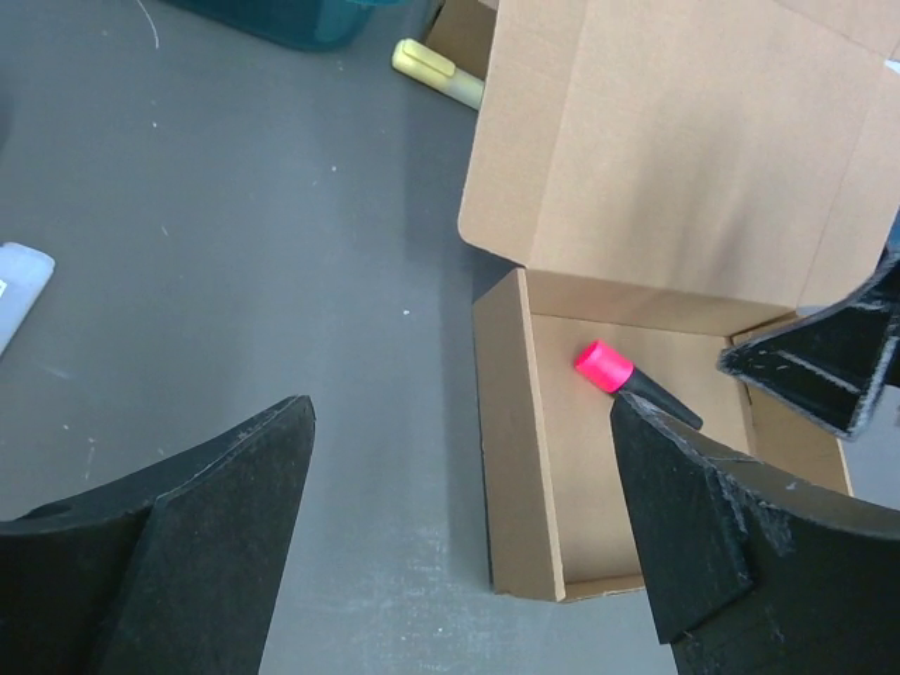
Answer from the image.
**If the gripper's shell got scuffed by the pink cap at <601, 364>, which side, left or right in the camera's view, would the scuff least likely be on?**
Left

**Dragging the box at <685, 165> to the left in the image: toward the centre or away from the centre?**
Toward the centre

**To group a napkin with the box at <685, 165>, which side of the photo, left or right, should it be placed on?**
Right

